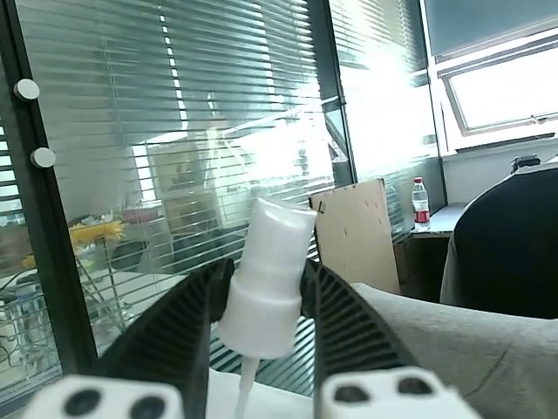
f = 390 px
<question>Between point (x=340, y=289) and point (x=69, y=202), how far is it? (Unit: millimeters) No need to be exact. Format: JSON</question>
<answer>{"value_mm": 646}</answer>
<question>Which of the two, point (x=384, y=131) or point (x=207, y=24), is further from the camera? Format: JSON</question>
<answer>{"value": "point (x=384, y=131)"}</answer>
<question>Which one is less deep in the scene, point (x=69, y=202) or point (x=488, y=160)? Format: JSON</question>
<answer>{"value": "point (x=69, y=202)"}</answer>
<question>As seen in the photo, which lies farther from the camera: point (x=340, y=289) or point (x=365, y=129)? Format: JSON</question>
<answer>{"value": "point (x=365, y=129)"}</answer>
